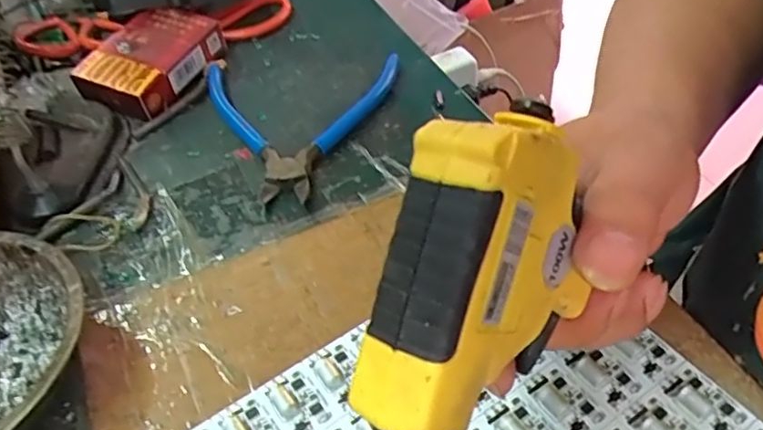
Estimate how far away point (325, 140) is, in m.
0.385
